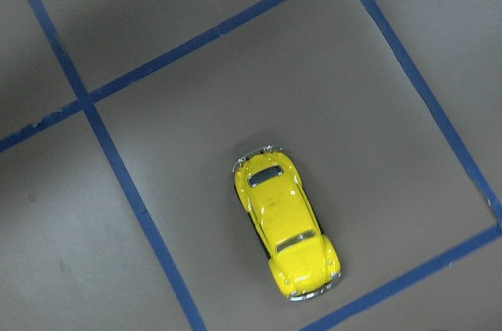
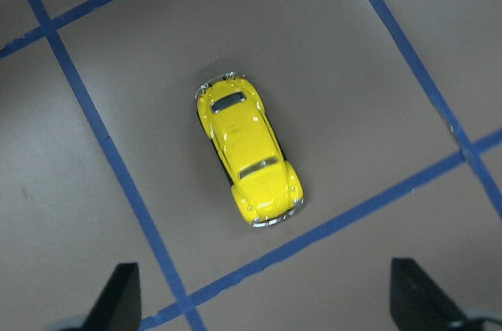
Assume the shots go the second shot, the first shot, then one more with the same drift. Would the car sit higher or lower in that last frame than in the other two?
lower

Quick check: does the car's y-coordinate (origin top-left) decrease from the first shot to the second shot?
yes

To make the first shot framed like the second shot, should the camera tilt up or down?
down

